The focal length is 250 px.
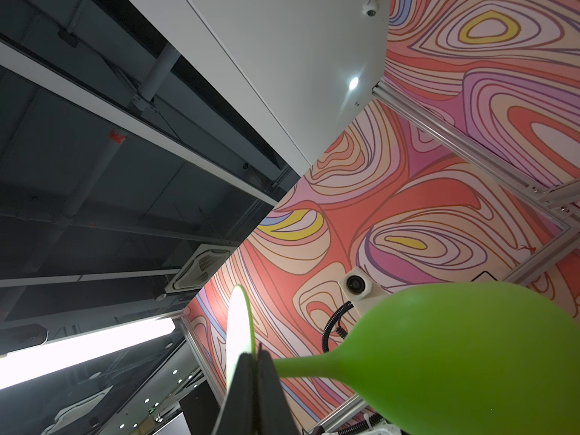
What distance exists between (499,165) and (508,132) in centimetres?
10.0

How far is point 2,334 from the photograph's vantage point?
0.381m

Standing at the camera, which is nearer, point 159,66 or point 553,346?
point 553,346

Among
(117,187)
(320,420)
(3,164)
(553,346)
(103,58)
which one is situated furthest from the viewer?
(117,187)

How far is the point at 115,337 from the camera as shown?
65.4cm

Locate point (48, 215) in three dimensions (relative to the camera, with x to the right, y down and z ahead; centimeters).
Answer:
(-171.2, -1.3, 156.2)

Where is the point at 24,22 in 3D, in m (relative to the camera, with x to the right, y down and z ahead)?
(-1.525, -1.051, 1.251)

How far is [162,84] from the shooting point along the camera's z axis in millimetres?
1901

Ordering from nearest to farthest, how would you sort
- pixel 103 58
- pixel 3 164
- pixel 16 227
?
pixel 103 58 < pixel 3 164 < pixel 16 227

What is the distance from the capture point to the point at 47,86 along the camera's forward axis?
0.997m

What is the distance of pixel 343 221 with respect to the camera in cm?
81.6

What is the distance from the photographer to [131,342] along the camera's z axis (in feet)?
2.273

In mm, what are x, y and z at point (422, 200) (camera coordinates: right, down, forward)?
(357, -42, 763)

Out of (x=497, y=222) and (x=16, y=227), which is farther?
(x=16, y=227)

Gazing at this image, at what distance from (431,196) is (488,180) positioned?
0.409ft

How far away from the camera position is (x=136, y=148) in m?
2.290

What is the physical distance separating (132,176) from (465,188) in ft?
9.018

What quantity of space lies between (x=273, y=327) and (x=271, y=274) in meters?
0.161

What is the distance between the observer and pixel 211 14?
1.372 meters

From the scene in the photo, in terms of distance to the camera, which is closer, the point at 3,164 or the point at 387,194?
the point at 387,194

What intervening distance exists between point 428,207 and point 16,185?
2.834 metres

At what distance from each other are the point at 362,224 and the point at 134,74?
5.938ft

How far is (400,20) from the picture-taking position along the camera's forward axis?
59.9cm
